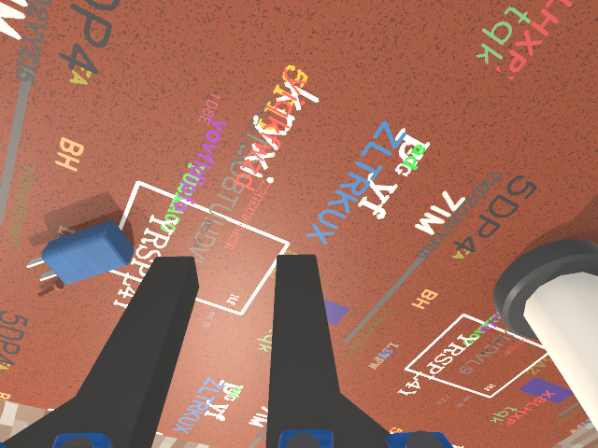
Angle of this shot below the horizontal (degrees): 55
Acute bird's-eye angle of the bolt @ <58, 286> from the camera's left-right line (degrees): 28
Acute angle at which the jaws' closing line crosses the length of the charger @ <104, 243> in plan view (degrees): 19
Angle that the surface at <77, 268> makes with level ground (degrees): 0
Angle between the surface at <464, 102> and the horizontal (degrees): 0
